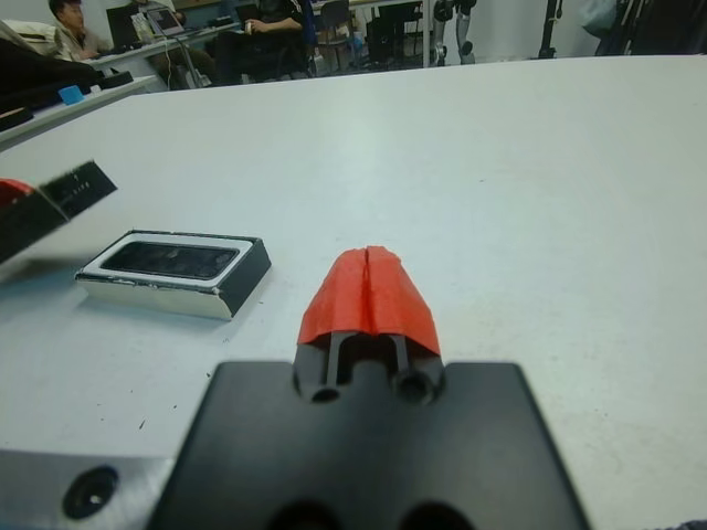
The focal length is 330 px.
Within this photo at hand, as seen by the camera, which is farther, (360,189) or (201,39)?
(201,39)

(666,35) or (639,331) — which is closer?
(639,331)

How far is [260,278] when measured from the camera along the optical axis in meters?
0.192

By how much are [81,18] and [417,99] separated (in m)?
2.431

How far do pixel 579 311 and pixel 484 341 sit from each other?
0.044 metres

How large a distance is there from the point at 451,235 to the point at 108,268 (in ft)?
0.655

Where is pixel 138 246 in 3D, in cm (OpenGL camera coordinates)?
(-13.9, 2.4, -20.3)

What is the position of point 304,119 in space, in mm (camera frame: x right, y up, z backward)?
(-71, 197, -391)

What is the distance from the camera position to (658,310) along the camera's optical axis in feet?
0.449

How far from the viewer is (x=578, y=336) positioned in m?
0.134

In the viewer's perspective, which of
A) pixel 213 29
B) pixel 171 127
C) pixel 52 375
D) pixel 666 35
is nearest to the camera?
pixel 52 375

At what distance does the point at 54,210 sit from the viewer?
206 mm

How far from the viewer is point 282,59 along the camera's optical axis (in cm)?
179.8

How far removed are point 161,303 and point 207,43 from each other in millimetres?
2195

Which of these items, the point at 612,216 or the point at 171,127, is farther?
the point at 171,127

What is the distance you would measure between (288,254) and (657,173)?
0.793 feet

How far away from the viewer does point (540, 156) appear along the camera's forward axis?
247 millimetres

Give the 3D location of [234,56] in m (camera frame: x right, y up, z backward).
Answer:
(-0.681, 1.205, -1.721)

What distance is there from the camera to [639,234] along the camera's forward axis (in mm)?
171

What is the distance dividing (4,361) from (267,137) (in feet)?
0.971

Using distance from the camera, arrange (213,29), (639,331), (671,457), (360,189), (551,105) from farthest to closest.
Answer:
(213,29) > (551,105) > (360,189) > (639,331) > (671,457)

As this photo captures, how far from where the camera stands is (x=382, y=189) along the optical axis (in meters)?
0.247

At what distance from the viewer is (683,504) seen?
3.53 inches
